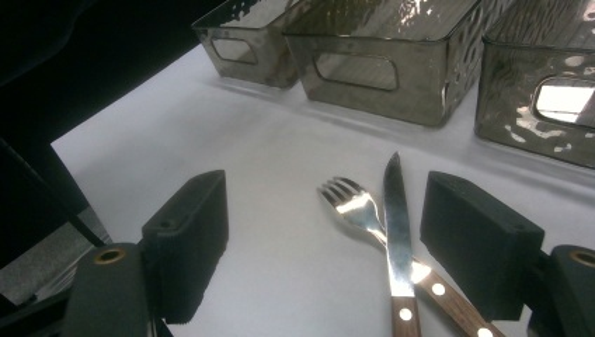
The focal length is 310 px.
Prompt: Does the wood-handled steel knife at (399, 232) sit beyond the 10 centimetres mark from the camera?
Response: yes

Prompt: Who is nearer to the camera, the surface at (564, 156) or the surface at (291, 164)?
Response: the surface at (564, 156)

Prompt: Judging from the image, how far is the surface at (256, 305) from the wood-handled steel knife at (399, 232)?
Response: approximately 10.1 centimetres

Prompt: Is the surface at (195, 209) further away from the camera than the surface at (176, 180)?
Response: no

Prompt: From where this photo was taken, how far away is the surface at (256, 305)?
Response: approximately 19.4 centimetres

